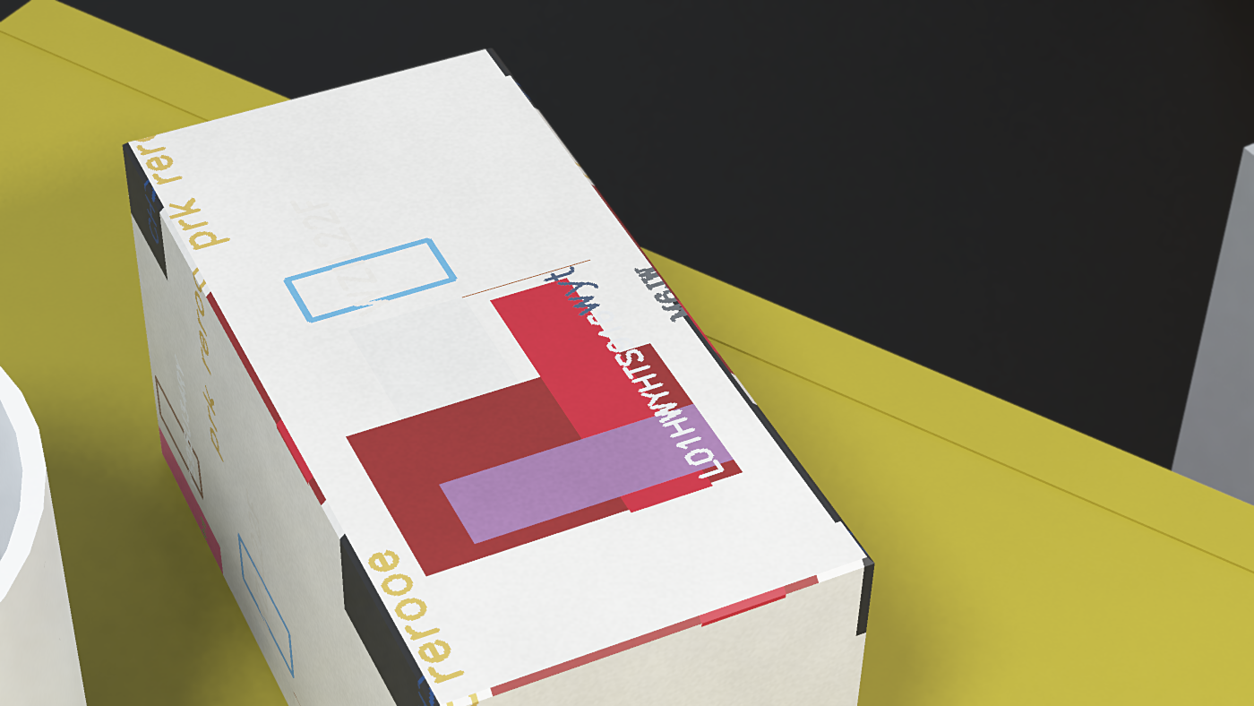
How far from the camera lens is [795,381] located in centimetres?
48.8

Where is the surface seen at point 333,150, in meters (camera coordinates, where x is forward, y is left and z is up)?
(0.423, 0.046, 0.032)

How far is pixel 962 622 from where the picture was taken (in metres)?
0.446

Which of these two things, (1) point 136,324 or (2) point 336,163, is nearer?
(2) point 336,163

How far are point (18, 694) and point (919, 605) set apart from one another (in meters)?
0.161

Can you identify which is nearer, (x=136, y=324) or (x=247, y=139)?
(x=247, y=139)

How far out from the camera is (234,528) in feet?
1.404

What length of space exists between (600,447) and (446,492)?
23mm

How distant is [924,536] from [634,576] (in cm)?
11.4

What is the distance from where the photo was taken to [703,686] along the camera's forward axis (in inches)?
14.23

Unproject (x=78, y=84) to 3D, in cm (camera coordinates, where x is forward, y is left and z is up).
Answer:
(54.8, 11.1, 5.4)

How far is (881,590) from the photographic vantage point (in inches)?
17.73

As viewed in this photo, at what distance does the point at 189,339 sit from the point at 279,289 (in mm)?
27

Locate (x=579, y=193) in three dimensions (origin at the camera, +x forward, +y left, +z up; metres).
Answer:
(0.416, 0.007, 0.024)

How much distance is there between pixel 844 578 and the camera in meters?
0.360

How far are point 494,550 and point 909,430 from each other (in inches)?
5.41

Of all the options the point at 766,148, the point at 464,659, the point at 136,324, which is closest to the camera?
the point at 464,659

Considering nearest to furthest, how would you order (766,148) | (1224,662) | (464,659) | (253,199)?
(464,659) → (253,199) → (1224,662) → (766,148)

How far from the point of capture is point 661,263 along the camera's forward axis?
1.674 feet

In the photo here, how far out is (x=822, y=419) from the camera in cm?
48.1

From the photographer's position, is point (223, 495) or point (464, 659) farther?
point (223, 495)

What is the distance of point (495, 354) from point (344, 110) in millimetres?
63

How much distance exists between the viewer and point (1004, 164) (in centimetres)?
260.9
